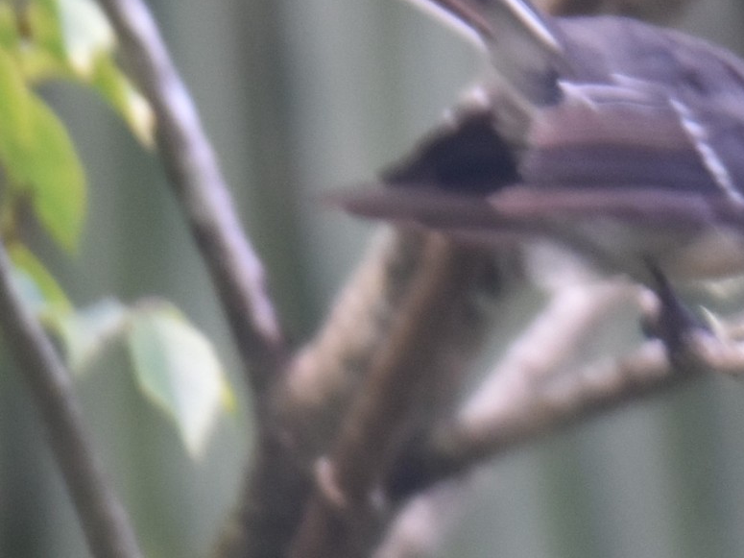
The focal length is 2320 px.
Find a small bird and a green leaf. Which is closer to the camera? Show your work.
Small bird: at (563, 97), depth ≈ 52.4 cm
Green leaf: at (179, 372), depth ≈ 47.5 cm
Comparison: 47.5 < 52.4
Closer to the camera: green leaf
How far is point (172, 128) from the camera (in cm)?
53.6
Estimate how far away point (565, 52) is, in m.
0.522
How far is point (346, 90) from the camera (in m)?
0.693
